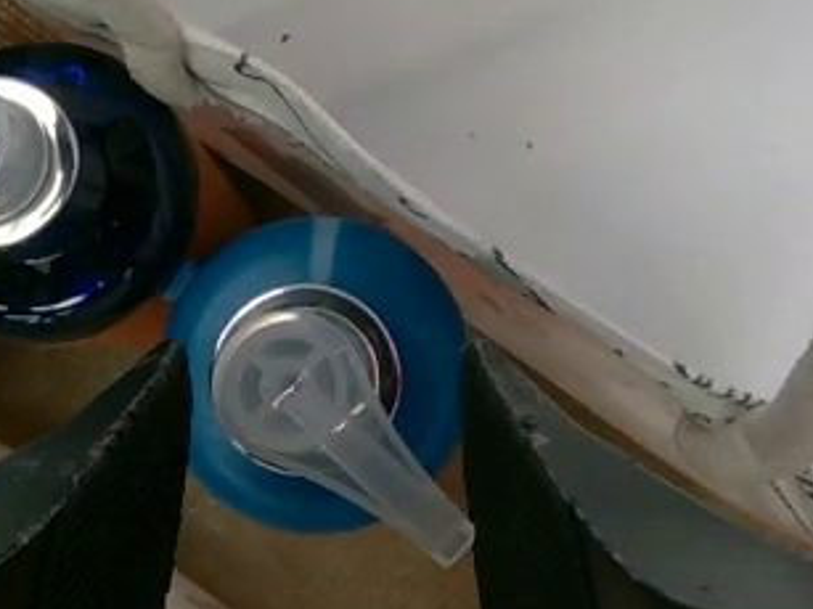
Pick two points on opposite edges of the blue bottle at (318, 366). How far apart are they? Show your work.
Actual span: about 5.2 cm
Endpoints: (313, 218), (325, 530)
Span in pixels = sqrt((325 - 313)^2 + (530 - 218)^2) = 312 px
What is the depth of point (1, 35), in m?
0.187
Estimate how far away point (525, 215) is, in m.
0.319
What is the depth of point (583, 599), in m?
0.078
